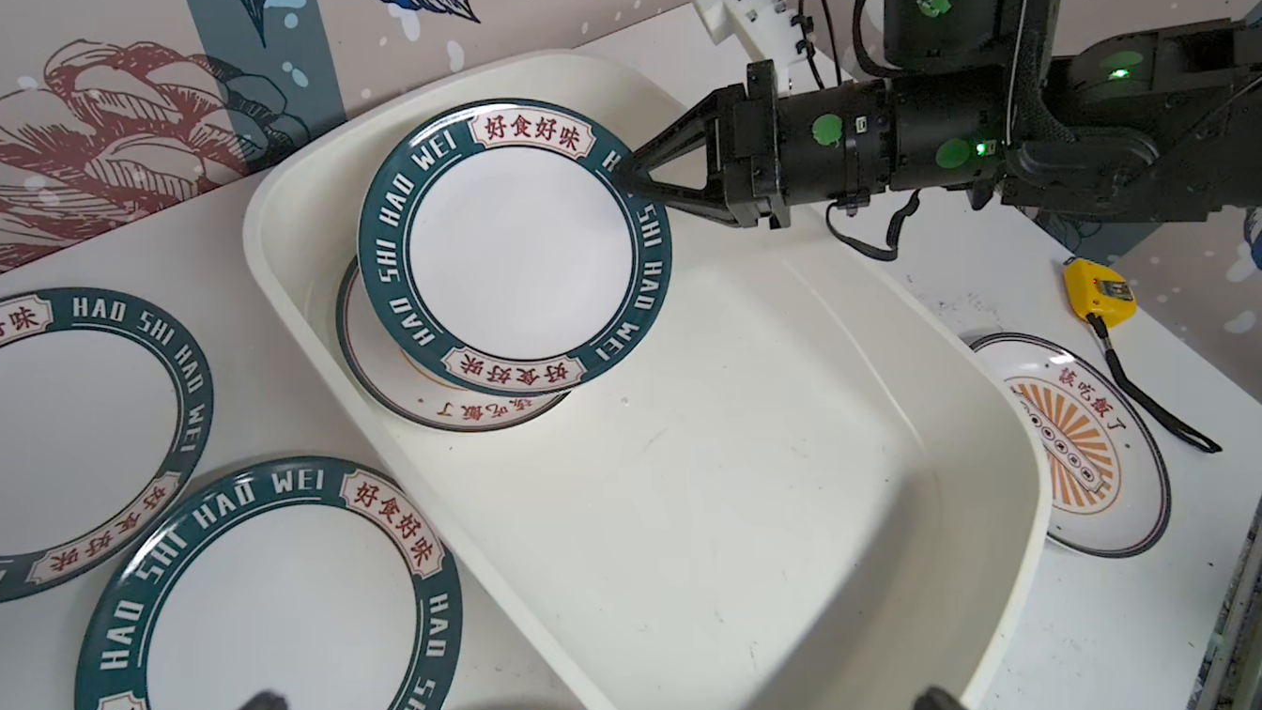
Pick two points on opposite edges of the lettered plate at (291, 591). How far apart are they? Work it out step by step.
Real size ≈ 18.0 cm
Edge pixels: (99, 603), (448, 688)
Size in the image = √((448 − 99)² + (688 − 603)²) = 359 px
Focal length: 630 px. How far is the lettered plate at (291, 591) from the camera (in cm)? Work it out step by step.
Depth = focal length × real size / size in the image = 630 × 18.0 / 359 = 31.6 cm
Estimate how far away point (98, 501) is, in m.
0.350
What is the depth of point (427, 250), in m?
0.381
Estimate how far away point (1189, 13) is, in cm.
54.3
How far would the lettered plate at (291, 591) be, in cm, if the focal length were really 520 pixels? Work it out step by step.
Depth = focal length × real size / size in the image = 520 × 18.0 / 359 = 26.1 cm
